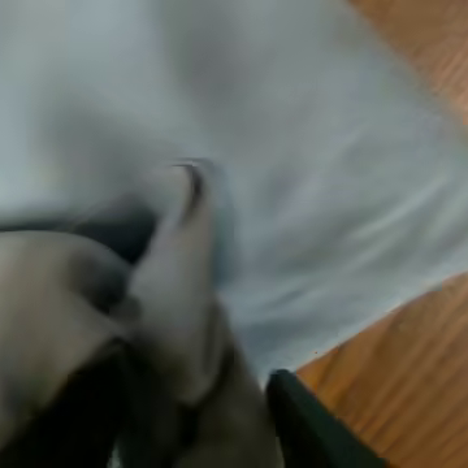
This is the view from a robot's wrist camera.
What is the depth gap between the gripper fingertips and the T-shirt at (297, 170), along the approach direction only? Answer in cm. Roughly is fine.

5 centimeters

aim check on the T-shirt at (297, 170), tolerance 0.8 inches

no

